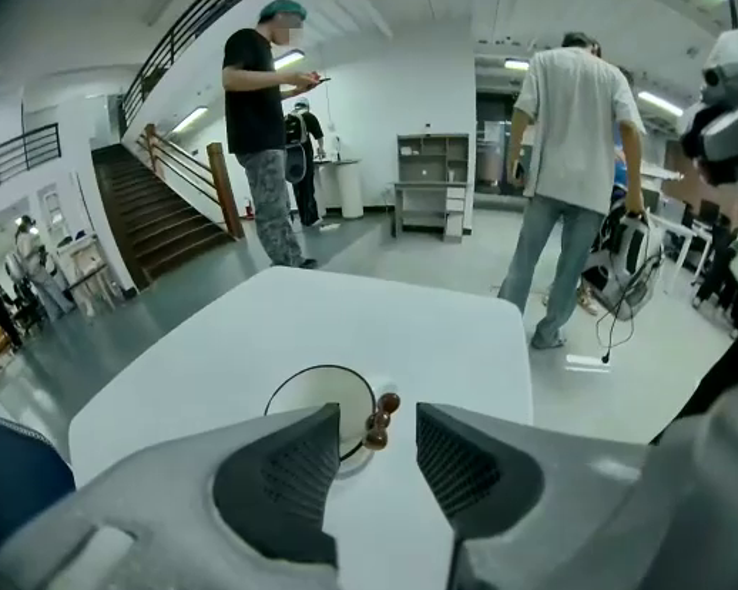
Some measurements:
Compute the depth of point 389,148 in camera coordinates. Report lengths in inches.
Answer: about 100.9 in
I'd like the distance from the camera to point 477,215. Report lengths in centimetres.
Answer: about 369.4 cm
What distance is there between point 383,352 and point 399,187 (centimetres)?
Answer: about 262.2 cm
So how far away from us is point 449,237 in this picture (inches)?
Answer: about 102.0 in
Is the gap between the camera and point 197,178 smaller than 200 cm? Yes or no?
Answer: no
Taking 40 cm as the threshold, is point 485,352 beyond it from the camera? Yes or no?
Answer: no
